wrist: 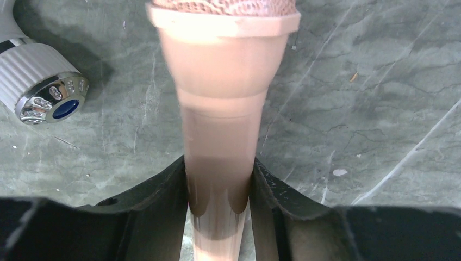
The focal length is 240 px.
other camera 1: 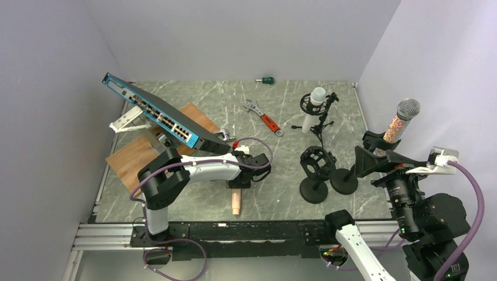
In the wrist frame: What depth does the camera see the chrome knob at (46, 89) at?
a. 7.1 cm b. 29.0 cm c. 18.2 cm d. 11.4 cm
d. 11.4 cm
